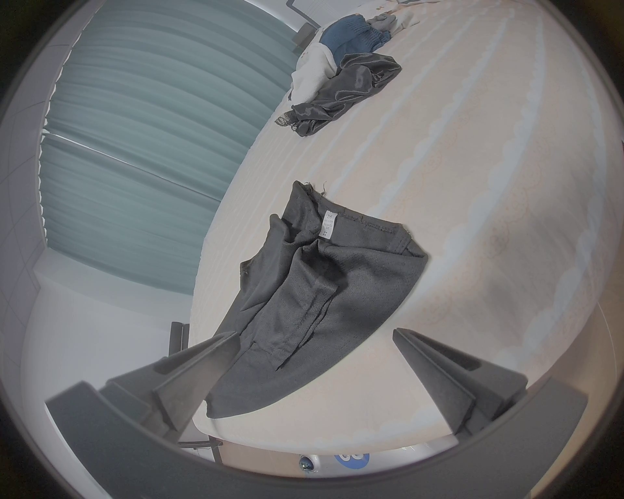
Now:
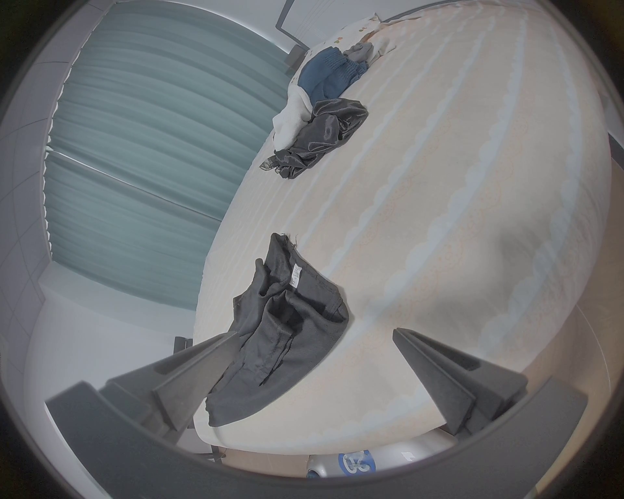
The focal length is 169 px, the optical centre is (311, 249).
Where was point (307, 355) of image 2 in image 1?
[359, 319]
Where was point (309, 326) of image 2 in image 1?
[359, 278]
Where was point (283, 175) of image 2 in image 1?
[300, 133]
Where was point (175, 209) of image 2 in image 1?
[173, 188]
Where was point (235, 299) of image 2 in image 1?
[243, 265]
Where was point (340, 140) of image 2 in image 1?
[374, 89]
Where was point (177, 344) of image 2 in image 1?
[174, 330]
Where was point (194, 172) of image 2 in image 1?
[194, 150]
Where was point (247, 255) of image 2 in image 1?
[254, 221]
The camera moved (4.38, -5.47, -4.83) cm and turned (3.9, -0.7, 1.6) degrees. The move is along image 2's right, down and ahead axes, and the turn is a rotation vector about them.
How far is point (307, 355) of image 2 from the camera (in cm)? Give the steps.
Match in image 1: (359, 319)
Lens distortion: too large to triangulate
Depth ≈ 16.6 cm
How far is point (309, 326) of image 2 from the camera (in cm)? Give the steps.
Match in image 1: (359, 278)
Lens distortion: small
With the camera's turn undone = (359, 278) rotated by (-3.9, 0.7, -1.6) degrees = (363, 289)
Disparity in x = 363 - 309 = 54 px
Pixels from centre = 363 - 311 = 52 px
Depth = (focal length * move right - pixels from centre * move ahead) / disparity = (169 * 4.38 - 52 * (-4.83)) / 54 = (740.22 - (-251.16)) / 54 = 991.38 / 54 = 18.4 cm
